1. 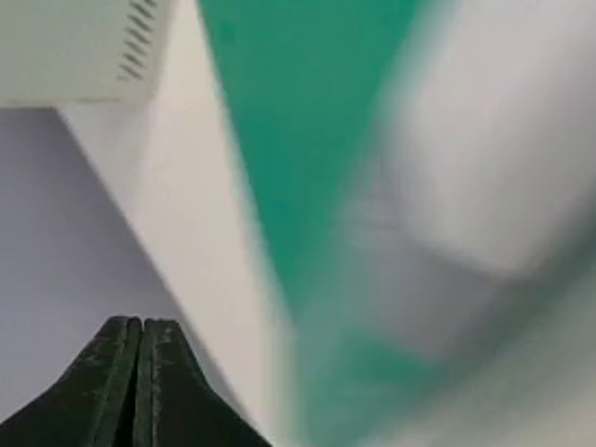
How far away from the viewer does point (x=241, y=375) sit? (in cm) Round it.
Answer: 36 cm
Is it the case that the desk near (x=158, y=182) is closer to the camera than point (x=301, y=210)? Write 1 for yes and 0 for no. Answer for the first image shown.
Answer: 0
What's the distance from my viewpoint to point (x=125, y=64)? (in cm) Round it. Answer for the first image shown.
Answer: 41 cm
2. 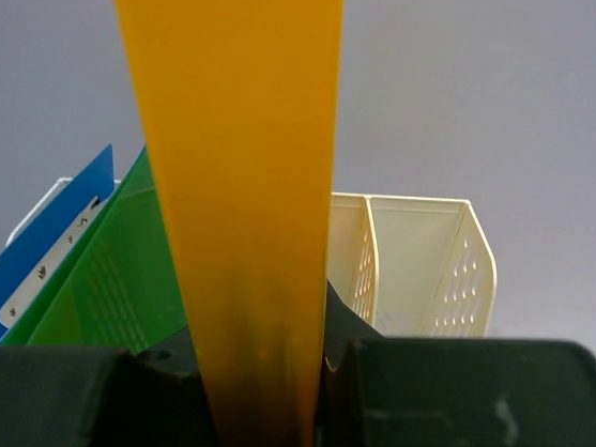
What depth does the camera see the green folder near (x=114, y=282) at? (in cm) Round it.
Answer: 24 cm
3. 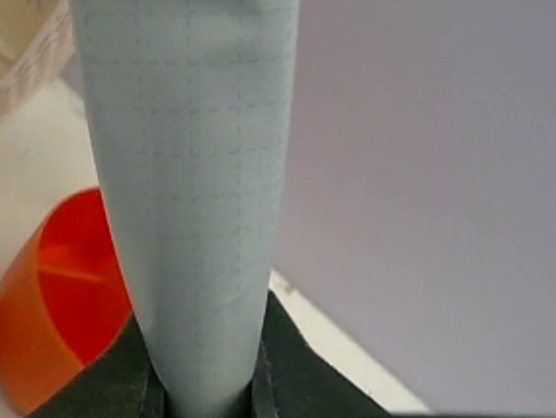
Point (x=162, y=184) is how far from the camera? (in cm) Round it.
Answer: 8 cm
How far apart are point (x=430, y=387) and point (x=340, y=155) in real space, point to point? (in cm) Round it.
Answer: 24 cm
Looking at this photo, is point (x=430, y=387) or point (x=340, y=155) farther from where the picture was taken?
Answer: point (x=430, y=387)
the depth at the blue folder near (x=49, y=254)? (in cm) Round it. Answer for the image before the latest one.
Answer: 21 cm
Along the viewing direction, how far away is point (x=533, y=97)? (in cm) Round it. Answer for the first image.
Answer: 23 cm
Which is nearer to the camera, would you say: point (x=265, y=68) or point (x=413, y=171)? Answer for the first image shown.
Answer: point (x=413, y=171)
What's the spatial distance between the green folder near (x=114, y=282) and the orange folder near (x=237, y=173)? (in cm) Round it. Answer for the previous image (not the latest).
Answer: 21 cm
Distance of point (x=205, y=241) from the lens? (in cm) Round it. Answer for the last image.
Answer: 9 cm
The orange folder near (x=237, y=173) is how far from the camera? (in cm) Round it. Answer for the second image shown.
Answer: 5 cm
